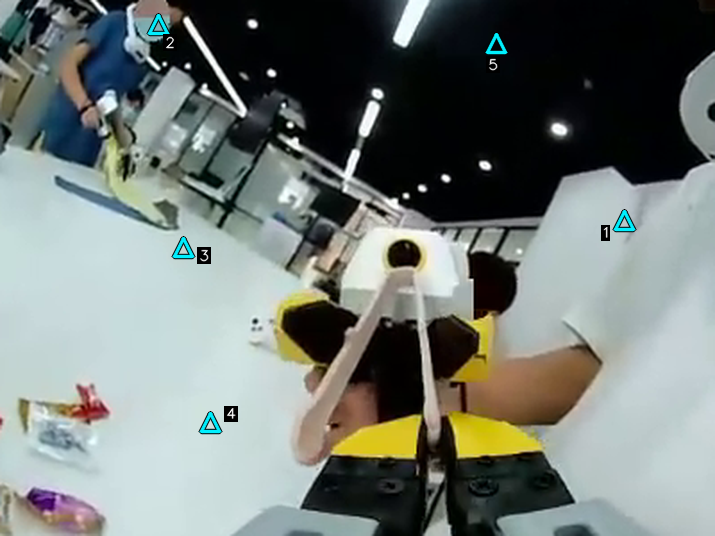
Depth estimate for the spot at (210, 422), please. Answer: 0.45 metres
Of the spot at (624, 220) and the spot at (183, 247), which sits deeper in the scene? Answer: the spot at (624, 220)
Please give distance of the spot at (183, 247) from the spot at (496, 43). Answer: 2.52 metres
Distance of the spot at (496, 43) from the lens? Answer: 2.32 metres
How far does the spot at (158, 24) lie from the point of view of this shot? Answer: 1.15 metres
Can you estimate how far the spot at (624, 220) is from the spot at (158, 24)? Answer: 3.03 metres
